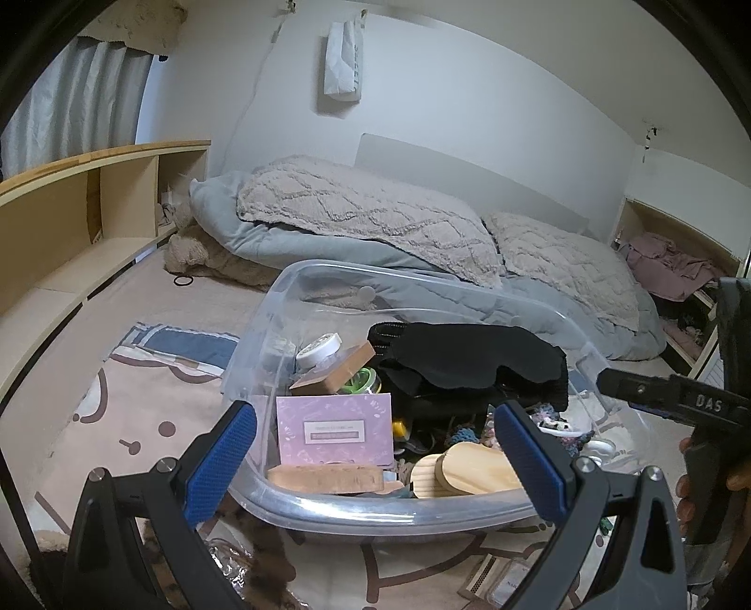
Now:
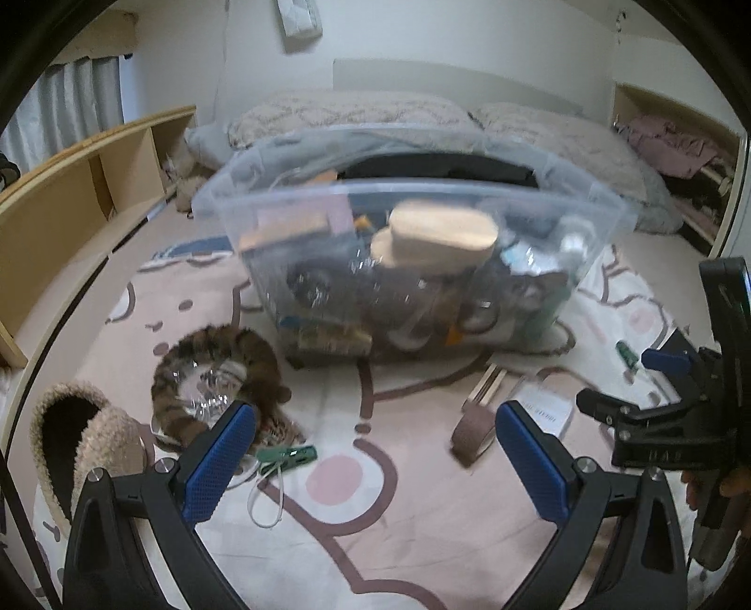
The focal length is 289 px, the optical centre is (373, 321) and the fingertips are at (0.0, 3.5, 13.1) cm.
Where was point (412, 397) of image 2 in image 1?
[415, 583]
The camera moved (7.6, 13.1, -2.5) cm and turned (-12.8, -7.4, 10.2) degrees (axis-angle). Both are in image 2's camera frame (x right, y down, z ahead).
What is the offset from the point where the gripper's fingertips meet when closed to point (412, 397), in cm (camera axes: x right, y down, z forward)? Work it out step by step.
Same point in image 1: (415, 583)
Lens distortion: too large to triangulate
Depth by eye ≈ 27.0 cm
Right of the camera ≈ 3.8 cm
Down from the camera ≈ 7.3 cm
From the fingertips = (right, down, depth) - fingertips = (3.8, 7.3, 27.0) - (0.0, 3.5, 13.1) = (3.8, 3.8, 13.9) cm
Would closing now pinch that exact spot? no
